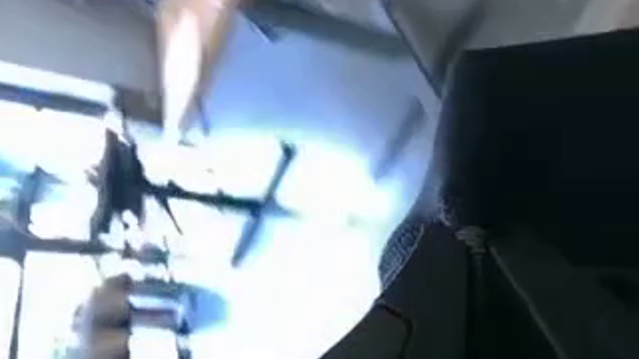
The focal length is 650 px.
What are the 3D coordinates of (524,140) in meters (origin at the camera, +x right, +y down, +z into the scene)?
(0.042, -0.008, 0.128)

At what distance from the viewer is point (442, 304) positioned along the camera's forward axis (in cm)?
7.4

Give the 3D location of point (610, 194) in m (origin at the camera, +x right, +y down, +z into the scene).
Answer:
(0.061, 0.003, 0.128)

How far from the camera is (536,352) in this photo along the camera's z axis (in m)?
0.067

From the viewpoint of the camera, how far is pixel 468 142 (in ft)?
0.416

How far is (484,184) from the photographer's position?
12.4 cm

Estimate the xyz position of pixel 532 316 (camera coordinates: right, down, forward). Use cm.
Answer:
(2.4, 1.5, 7.0)

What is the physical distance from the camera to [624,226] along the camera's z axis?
0.127 m

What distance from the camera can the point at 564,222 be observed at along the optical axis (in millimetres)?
125

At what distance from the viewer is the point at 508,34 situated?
1.867 meters

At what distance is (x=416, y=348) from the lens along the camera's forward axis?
65 mm

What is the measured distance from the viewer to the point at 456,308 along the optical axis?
0.073m
